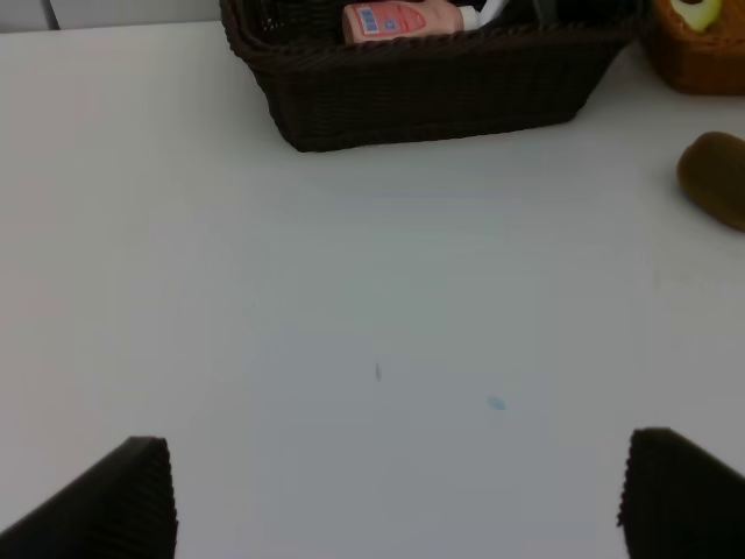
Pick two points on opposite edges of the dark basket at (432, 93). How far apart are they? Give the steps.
Physical size: about 25.3 cm
Edges: (255, 75), (602, 75)
Size in pixels = 602 - 255 = 347 px
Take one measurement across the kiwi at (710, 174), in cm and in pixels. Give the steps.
Physical size: about 5.9 cm
Edges: (710, 133), (710, 216)
Size in pixels = 216 - 133 = 83 px
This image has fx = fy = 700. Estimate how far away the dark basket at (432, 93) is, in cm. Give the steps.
Distance = focal length * physical size / size in pixels = 700 * 25.3 / 347 = 51.0 cm
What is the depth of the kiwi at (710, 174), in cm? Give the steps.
Distance = focal length * physical size / size in pixels = 700 * 5.9 / 83 = 49.8 cm
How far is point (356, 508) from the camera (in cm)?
37.5
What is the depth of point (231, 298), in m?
0.46
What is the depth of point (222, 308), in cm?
45.3
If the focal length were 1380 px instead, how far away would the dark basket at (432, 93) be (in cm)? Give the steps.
Distance = focal length * physical size / size in pixels = 1380 * 25.3 / 347 = 100.6 cm
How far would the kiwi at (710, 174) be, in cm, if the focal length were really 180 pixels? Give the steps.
Distance = focal length * physical size / size in pixels = 180 * 5.9 / 83 = 12.8 cm
